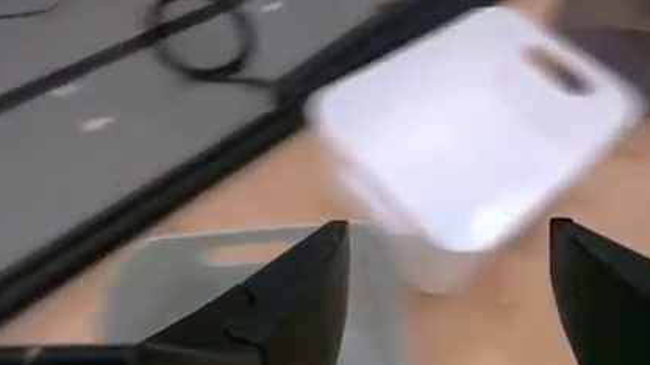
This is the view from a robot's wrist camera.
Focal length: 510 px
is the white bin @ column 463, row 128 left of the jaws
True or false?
False.
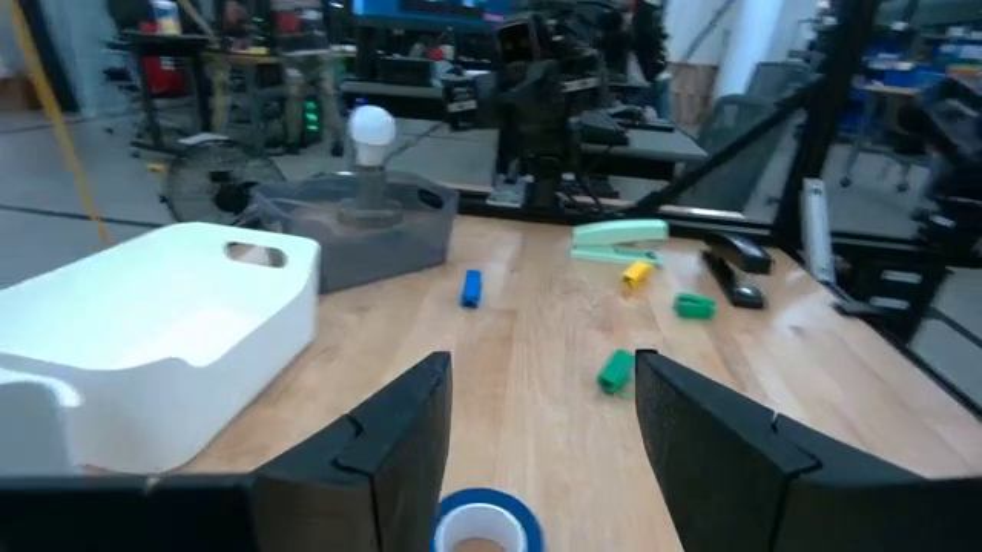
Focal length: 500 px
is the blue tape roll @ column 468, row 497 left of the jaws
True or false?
True.
